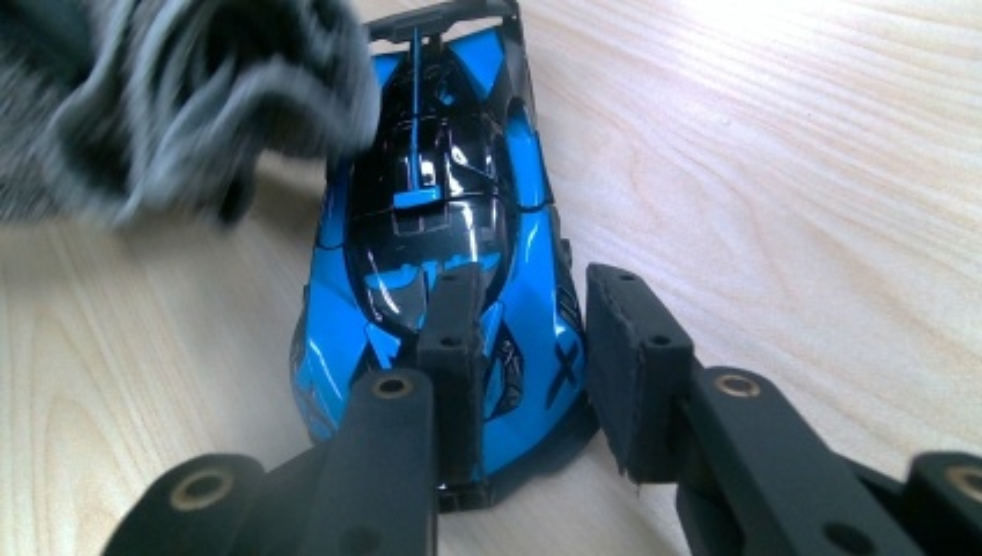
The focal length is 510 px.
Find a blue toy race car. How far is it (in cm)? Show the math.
Pixel: (438, 205)
Endpoints: (311, 271), (564, 241)
Apparent span = √((564 − 311)² + (271 − 241)²) = 255 px
Actual span ≈ 5.5 cm
Distance = focal length × actual span ÷ apparent span = 510 × 5.5 ÷ 255 = 11.0 cm
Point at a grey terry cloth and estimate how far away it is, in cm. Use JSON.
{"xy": [223, 79], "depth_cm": 10.4}
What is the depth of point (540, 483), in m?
0.11
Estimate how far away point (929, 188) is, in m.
0.13
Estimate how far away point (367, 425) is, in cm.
6.0
